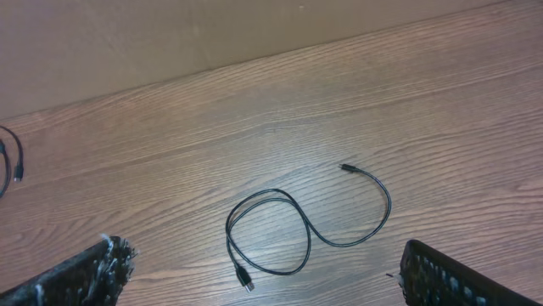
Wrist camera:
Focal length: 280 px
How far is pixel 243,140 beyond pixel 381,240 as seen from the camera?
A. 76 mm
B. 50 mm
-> A.
